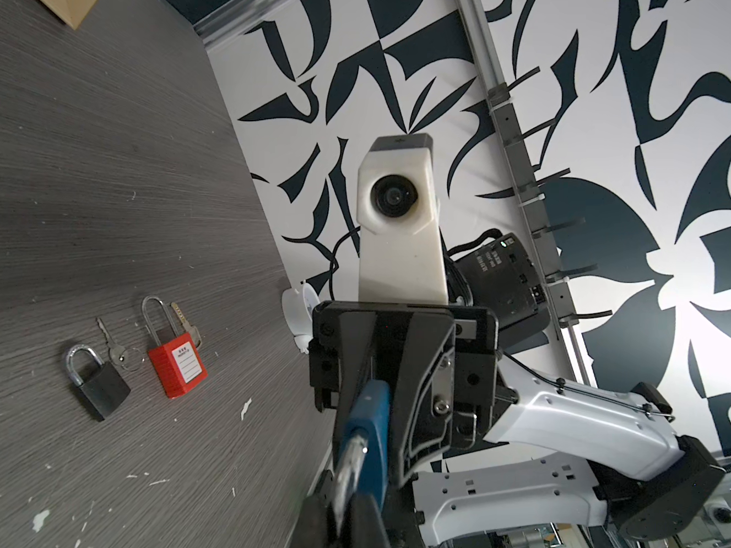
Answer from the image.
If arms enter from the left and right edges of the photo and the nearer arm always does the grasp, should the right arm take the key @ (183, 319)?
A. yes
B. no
B
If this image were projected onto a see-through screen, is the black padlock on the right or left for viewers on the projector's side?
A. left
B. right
A
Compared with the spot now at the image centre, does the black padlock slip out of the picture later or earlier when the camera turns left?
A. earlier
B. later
B
